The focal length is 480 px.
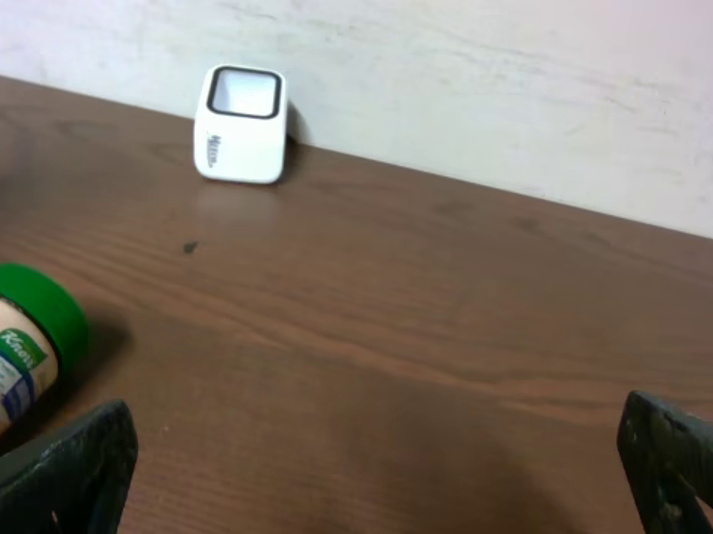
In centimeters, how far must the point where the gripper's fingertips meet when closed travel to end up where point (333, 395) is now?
20.2

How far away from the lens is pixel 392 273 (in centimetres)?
40.4

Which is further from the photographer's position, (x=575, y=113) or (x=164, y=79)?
(x=164, y=79)

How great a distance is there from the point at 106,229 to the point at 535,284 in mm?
365

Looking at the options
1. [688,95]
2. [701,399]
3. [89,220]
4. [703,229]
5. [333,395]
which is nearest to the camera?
[333,395]

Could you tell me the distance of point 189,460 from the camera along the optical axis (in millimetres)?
245

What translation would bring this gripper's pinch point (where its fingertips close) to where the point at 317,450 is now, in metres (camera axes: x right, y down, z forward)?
(-0.023, 0.064, 0.165)

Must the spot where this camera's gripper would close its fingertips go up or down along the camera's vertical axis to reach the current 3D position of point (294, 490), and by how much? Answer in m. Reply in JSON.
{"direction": "down", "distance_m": 0.077}

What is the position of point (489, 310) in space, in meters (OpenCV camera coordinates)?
(0.106, 0.035, 0.381)

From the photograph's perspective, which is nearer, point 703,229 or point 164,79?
point 703,229

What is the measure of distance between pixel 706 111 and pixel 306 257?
438 mm

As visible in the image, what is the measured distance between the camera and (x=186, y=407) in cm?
27.1

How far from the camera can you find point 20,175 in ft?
1.47

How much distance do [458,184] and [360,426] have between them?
14.51 inches

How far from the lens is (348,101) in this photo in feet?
1.85

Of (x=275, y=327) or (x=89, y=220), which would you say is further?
(x=89, y=220)

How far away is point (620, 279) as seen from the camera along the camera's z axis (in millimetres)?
447

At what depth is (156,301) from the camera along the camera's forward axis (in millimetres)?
337

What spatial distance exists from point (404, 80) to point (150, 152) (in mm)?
289

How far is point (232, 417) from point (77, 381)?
90 millimetres

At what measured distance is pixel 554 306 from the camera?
15.69 inches

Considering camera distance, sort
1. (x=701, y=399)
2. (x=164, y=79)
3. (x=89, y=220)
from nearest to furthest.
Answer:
(x=701, y=399) → (x=89, y=220) → (x=164, y=79)

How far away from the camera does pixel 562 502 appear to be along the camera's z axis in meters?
0.25

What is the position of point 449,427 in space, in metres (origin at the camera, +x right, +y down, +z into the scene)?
(0.055, 0.095, 0.283)

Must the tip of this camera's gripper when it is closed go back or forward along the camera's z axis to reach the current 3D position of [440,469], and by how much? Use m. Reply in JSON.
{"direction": "forward", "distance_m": 0.165}

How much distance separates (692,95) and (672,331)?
25.8 centimetres

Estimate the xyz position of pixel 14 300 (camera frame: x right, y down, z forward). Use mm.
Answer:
(-163, 16, 231)
